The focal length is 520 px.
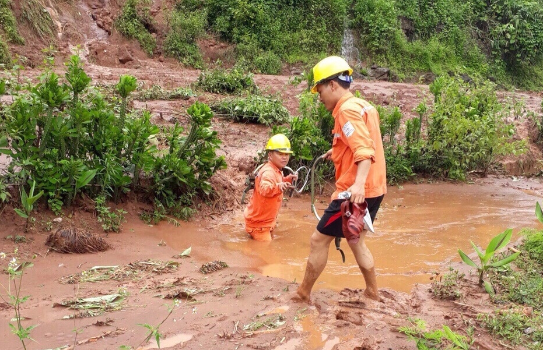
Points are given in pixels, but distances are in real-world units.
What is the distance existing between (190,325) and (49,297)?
1.08 metres

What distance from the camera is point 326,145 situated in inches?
293

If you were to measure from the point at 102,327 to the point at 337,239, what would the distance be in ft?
5.77

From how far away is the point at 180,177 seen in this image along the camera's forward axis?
5.70 meters

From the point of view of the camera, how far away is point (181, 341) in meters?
3.07

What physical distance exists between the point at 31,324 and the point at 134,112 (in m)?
3.80

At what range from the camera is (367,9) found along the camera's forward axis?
62.8 feet

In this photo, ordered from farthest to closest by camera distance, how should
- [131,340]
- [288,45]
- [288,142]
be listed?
1. [288,45]
2. [288,142]
3. [131,340]

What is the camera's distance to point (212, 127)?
8.37m

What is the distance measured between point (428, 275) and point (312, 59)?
1391cm

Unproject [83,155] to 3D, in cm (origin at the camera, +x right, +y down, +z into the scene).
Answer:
(-189, -20, 525)

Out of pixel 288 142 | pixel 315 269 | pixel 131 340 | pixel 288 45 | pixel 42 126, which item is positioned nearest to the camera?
pixel 131 340

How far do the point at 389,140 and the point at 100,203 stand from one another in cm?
499

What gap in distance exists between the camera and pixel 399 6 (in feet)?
67.1

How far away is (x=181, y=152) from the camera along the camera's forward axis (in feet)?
19.1

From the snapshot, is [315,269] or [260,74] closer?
[315,269]

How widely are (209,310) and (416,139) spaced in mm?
5831

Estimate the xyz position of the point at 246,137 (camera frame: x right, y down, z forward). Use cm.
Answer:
(-40, -61, 832)

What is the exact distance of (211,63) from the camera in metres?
16.1

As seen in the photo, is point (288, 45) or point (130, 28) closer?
point (130, 28)

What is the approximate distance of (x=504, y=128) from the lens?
8256 millimetres

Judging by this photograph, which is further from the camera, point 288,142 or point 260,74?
point 260,74

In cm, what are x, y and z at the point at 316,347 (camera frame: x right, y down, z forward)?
(27, 104, 314)
